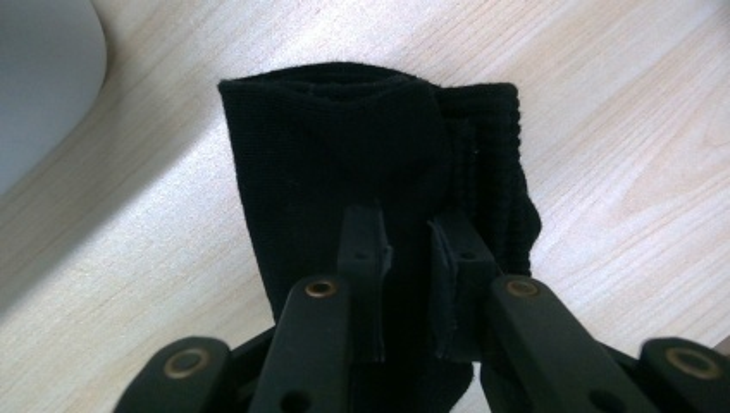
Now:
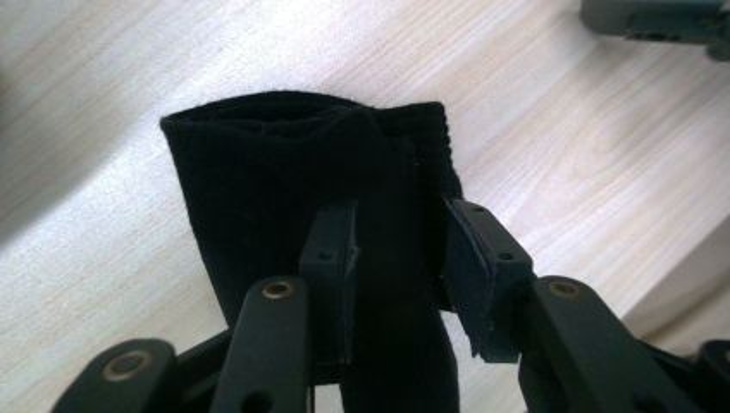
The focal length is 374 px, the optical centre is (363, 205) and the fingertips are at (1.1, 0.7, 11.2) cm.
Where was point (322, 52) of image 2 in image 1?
[421, 9]
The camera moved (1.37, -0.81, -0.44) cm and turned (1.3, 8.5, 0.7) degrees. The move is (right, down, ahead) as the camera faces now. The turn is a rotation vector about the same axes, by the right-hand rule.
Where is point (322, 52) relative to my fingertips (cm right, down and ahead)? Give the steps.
In image 1: (421, 9)
Lens distortion: small
Without the rotation = (421, 9) rotated by (-1.3, -8.5, -0.7) degrees = (362, 21)
Disparity in x = 362 − 322 = 40 px
Pixels from centre = 362 − 363 = -1 px
Depth = (focal length × move right − pixels from centre × move ahead) ÷ disparity = (374 × 1.37 − (-1) × (-0.44)) ÷ 40 = (512.38 − 0.44) ÷ 40 = 511.94 ÷ 40 = 12.8 cm
Right of the camera = (x − centre x) × depth ÷ focal length = (322 − 363) × 12.8 ÷ 374 = -1.4 cm
Down from the camera = (y − centre y) × depth ÷ focal length = (52 − 205) × 12.8 ÷ 374 = -5.2 cm
Offset = (right, down, depth) − fingertips = (-1.4, -5.2, 12.8) − (1.1, 0.7, 11.2) = (-2.5, -5.9, 1.6) cm
Is that point where the fingertips would close? no
